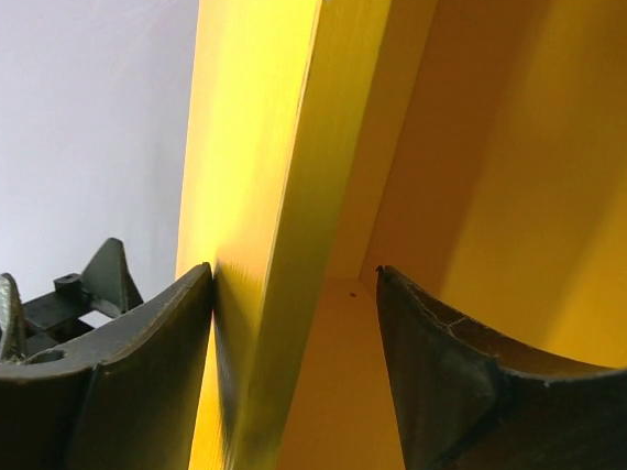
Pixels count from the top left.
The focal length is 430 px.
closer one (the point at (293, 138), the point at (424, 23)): point at (293, 138)
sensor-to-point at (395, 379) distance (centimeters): 12
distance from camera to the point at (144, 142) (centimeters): 60
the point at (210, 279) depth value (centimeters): 14
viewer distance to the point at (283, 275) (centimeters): 9
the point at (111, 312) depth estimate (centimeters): 35
